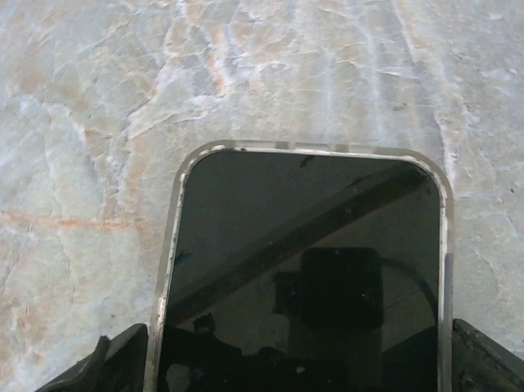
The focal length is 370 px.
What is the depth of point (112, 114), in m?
0.120
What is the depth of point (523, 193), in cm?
10.3
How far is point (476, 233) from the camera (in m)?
0.102
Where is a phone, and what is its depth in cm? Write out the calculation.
Location: (301, 318)
Edge pixels: (158, 286), (450, 287)
Apparent size = sqrt((450 - 158)**2 + (287 - 286)**2) = 292 px
Actual size ~ 8.3 cm
Distance from the camera = focal length * actual size / apparent size = 370 * 8.3 / 292 = 10.5 cm
